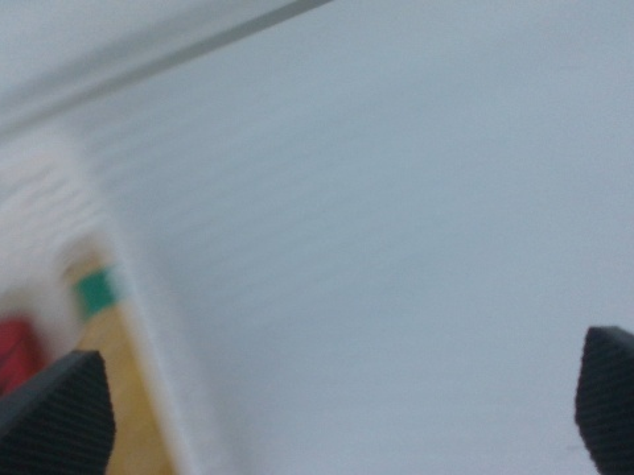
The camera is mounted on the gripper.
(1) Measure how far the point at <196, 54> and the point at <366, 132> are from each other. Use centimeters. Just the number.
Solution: 17.1
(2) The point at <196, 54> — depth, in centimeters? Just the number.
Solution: 53.3
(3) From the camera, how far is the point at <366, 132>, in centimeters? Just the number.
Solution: 49.2
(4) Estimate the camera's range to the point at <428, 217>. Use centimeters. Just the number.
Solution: 46.6
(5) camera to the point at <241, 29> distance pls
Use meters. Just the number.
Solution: 0.540
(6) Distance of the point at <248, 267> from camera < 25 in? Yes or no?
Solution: yes
